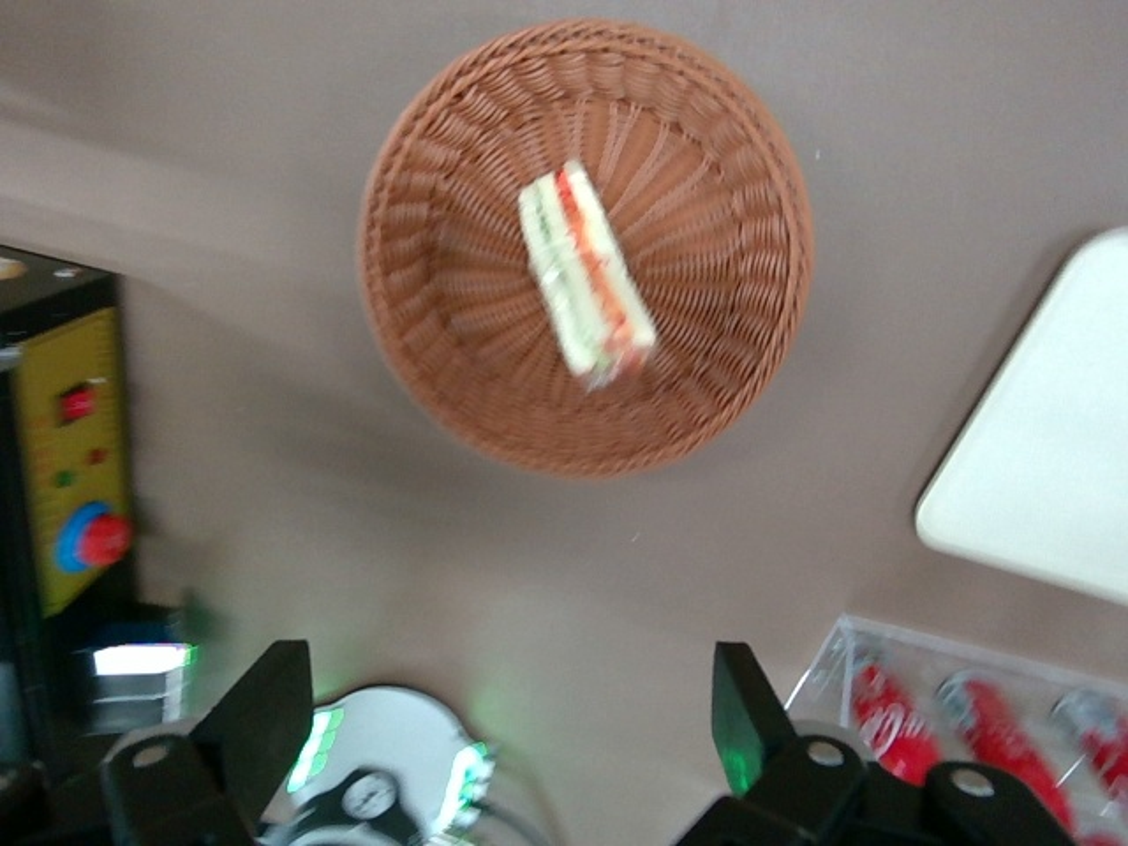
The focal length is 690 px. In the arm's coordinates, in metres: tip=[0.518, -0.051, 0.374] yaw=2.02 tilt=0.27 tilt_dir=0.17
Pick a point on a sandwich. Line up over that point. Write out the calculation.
Sandwich: at (584, 274)
Where the gripper would land: (576, 345)
Gap right in the image ≈ 0.003 m
Gap up in the image ≈ 0.034 m
Image right, in the arm's axes = (cos(yaw), sin(yaw)) = (cos(2.02), sin(2.02)) = (-0.434, 0.901)
Image up, in the arm's axes = (-sin(yaw), cos(yaw)) = (-0.901, -0.434)
Move = gap right * image right + gap up * image up = 0.003 * (-0.434, 0.901) + 0.034 * (-0.901, -0.434) = (-0.032, -0.012) m
New position = tip + move = (0.518, -0.051) + (-0.032, -0.012) = (0.486, -0.063) m
Distance to move = sqrt((-0.032)^2 + (-0.012)^2) = 0.034 m
Lined up to begin with (within 0.02 m)? 0.034 >= 0.02, so no
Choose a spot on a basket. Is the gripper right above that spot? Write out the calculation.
Basket: at (443, 353)
Where the gripper would land: (576, 345)
Gap right in the image ≈ -0.103 m
Gap up in the image ≈ -0.037 m
Image right, in the arm's axes = (cos(yaw), sin(yaw)) = (cos(2.02), sin(2.02)) = (-0.434, 0.901)
Image up, in the arm's axes = (-sin(yaw), cos(yaw)) = (-0.901, -0.434)
Move = gap right * image right + gap up * image up = -0.103 * (-0.434, 0.901) + (-0.037) * (-0.901, -0.434) = (0.078, -0.077) m
New position = tip + move = (0.518, -0.051) + (0.078, -0.077) = (0.596, -0.128) m
Distance to move = sqrt(0.078^2 + (-0.077)^2) = 0.110 m
Lined up (within 0.02 m)? 0.110 >= 0.02, so no
